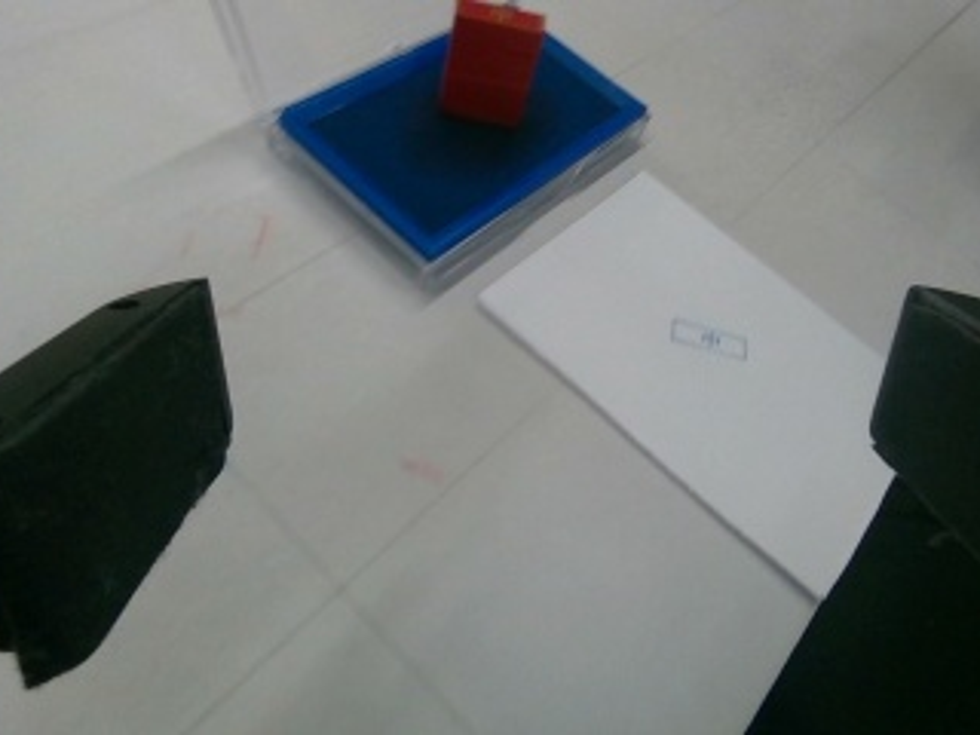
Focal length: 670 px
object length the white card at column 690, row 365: 14.9 cm.
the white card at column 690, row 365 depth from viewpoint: 24.1 cm.
